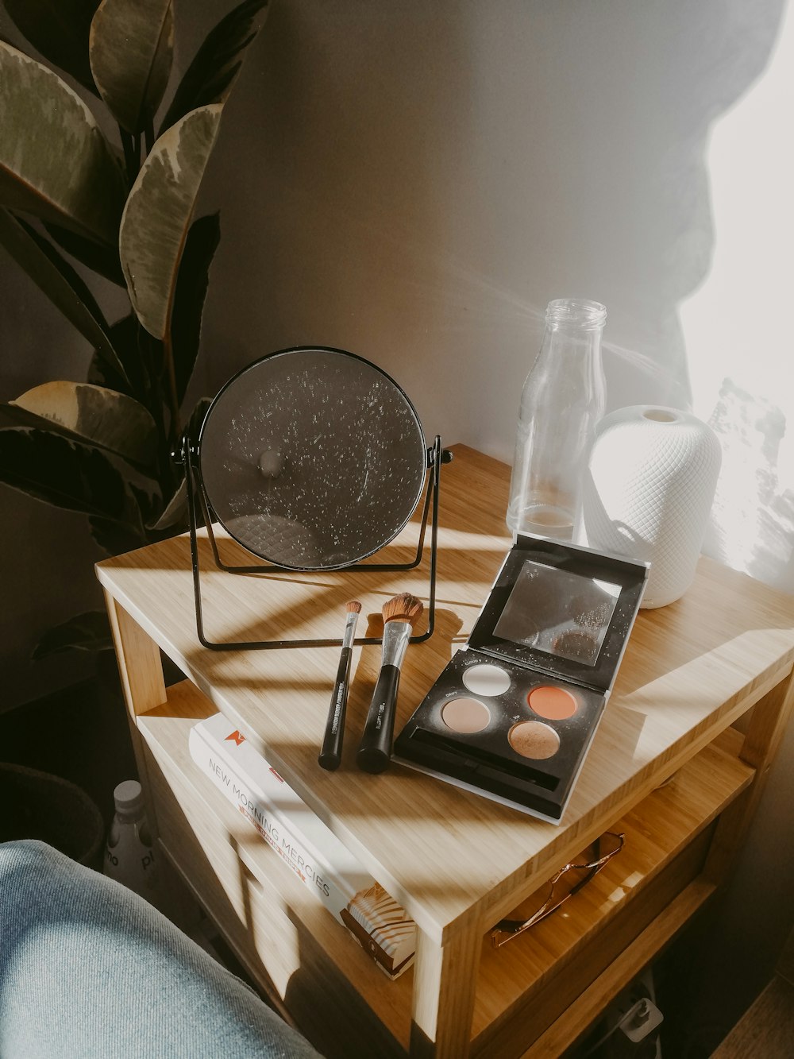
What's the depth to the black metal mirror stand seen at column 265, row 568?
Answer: approximately 80 centimetres
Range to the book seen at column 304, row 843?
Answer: approximately 72 centimetres
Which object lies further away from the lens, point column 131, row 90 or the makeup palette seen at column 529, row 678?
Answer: point column 131, row 90
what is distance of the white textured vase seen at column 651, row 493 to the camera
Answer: approximately 72 centimetres
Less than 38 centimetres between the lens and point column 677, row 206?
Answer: no
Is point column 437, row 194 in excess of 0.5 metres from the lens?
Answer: yes
